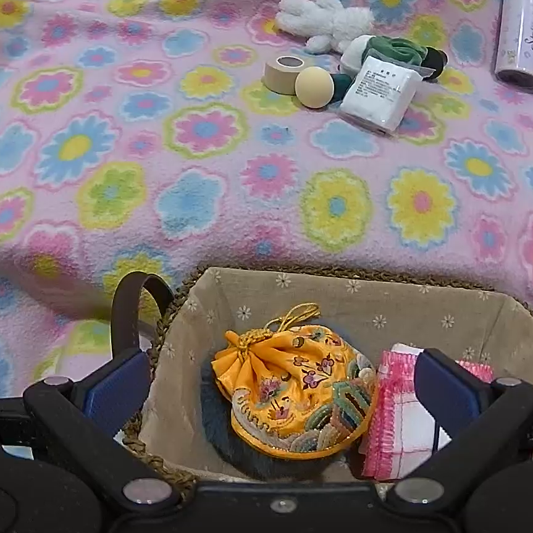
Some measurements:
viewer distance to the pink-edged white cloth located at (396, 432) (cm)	23.3
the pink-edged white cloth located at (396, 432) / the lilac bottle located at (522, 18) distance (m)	0.500
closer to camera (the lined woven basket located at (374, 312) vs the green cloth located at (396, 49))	lined woven basket
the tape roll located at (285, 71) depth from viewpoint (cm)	40.2
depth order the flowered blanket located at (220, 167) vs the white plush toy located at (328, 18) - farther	white plush toy
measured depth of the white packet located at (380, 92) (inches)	14.4
